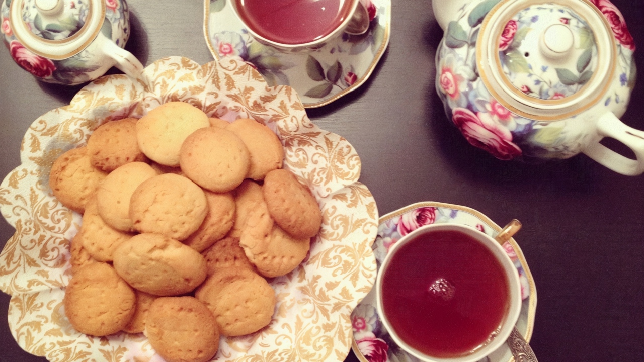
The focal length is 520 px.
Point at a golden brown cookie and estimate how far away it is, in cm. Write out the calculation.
Position in the image: (160, 265)
Edge pixels: (114, 255), (205, 274)
Size in the image = sqrt((205 - 114)^2 + (274 - 255)^2) = 93 px
Physical size ≈ 5.9 cm
Depth = focal length * physical size / size in the image = 520 * 5.9 / 93 = 33.0 cm
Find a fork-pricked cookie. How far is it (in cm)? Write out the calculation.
Position in the image: (75, 179)
Edge pixels: (74, 210), (75, 148)
Size in the image = sqrt((75 - 74)^2 + (210 - 148)^2) = 62 px
Physical size ≈ 4.3 cm
Depth = focal length * physical size / size in the image = 520 * 4.3 / 62 = 36.1 cm
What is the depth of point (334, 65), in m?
0.388
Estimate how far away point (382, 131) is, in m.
0.399
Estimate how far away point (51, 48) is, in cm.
35.3
